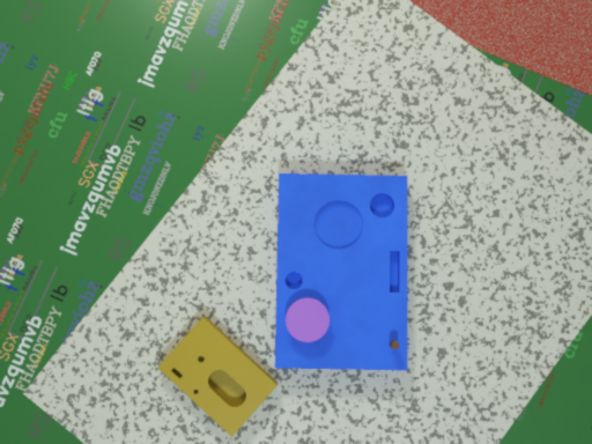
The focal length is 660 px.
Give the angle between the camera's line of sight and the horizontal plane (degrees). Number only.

84

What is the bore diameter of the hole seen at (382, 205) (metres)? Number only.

0.02

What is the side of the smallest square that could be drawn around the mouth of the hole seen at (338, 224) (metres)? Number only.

0.04

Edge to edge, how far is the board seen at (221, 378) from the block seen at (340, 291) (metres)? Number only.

0.01

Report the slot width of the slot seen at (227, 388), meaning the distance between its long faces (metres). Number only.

0.02

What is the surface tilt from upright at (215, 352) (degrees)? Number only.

90

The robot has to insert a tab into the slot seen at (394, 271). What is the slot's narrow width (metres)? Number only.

0.01

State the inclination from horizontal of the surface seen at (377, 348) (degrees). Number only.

0

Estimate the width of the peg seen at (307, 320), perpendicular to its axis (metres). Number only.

0.04

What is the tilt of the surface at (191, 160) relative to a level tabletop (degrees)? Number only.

0

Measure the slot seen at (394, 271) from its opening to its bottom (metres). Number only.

0.01

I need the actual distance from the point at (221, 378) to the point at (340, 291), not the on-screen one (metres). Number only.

0.13

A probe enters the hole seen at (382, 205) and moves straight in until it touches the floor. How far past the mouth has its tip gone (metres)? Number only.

0.01

